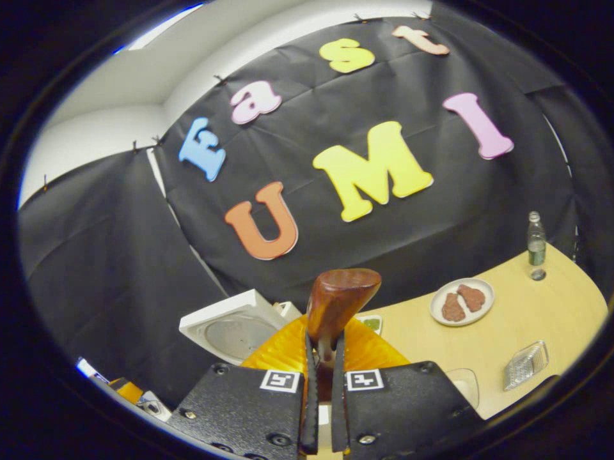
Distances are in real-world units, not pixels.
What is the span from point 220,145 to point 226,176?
16.7 centimetres

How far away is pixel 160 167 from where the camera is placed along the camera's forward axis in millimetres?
845

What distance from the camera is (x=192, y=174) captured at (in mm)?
844

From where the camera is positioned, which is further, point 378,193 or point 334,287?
point 378,193

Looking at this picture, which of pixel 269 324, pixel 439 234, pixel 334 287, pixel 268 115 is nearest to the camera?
pixel 334 287

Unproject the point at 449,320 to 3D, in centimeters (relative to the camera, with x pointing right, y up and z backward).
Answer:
(39.4, -28.9, -42.1)

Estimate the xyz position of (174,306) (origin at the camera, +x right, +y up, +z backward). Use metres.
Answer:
(-0.707, -0.448, -0.851)

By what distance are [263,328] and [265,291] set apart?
55.7 centimetres

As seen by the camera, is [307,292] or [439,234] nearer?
[439,234]

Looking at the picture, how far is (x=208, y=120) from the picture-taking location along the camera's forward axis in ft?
2.55

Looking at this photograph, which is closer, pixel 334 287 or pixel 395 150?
pixel 334 287

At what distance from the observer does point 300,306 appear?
2.748 feet

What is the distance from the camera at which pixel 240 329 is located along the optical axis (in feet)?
1.13

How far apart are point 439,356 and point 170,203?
49.21 inches

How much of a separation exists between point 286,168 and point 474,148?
72.1cm

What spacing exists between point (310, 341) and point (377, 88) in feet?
2.87

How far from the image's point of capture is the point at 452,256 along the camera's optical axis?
1.996 ft

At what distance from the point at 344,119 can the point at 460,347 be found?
0.90m

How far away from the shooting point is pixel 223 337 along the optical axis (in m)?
0.34

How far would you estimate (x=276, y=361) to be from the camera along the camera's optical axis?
81 millimetres

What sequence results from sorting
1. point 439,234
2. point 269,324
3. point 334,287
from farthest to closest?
1. point 439,234
2. point 269,324
3. point 334,287

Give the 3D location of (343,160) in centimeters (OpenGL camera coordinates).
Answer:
(12.9, 28.7, -69.6)

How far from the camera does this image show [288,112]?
700 mm
